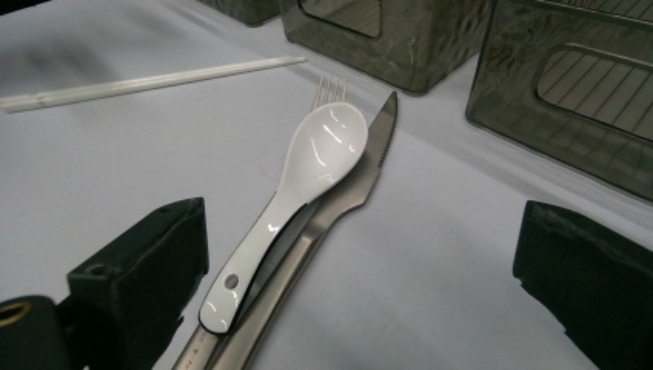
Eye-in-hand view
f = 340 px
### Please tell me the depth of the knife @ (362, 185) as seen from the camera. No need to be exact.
183 millimetres, roughly.

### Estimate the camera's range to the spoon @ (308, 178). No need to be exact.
174 millimetres or so.

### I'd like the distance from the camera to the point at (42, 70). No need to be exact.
Depth: 316 millimetres.

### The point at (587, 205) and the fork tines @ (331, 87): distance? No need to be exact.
About 171 millimetres apart.

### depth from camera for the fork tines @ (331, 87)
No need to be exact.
Estimated at 248 millimetres.

